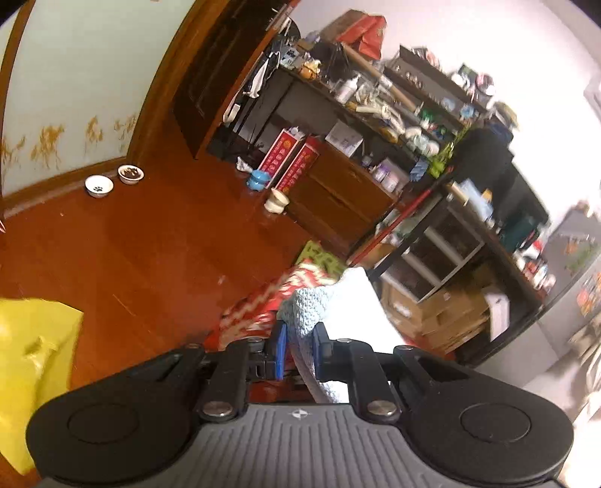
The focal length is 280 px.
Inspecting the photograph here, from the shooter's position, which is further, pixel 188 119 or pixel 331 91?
pixel 188 119

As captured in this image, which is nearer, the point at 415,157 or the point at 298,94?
the point at 415,157

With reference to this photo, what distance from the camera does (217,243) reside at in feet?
3.722

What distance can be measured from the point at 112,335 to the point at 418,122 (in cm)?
177.3

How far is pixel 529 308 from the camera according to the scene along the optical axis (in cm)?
129.7

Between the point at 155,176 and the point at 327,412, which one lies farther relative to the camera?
the point at 155,176

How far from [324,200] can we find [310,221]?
154 millimetres

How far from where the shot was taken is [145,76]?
2.611ft

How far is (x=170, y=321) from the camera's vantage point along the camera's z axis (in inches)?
29.98

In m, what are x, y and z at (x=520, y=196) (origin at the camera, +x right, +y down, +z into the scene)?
(1.498, -0.444, 1.438)

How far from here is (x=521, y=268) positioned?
1.234m

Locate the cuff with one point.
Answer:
[310, 308]

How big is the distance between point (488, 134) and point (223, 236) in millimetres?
1428

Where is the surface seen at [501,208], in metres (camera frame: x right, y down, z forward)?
(1.235, -0.327, 1.383)

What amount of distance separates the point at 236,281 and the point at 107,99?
0.895 m

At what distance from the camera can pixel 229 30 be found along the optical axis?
4.318 ft

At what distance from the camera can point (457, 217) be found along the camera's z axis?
154.6 cm

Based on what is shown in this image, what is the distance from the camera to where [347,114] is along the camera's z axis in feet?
4.559
